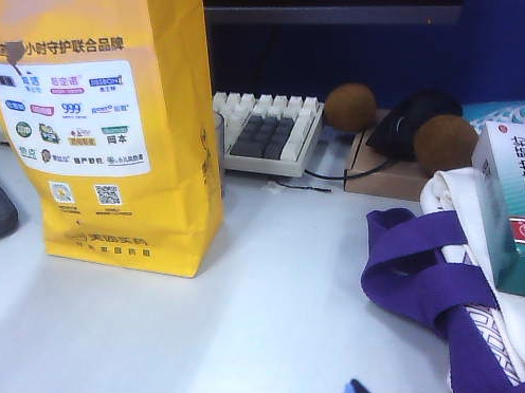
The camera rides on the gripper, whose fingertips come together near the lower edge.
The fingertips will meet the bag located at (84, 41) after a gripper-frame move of 7.3 centimetres left, 0.8 centimetres up and 25.2 centimetres forward.
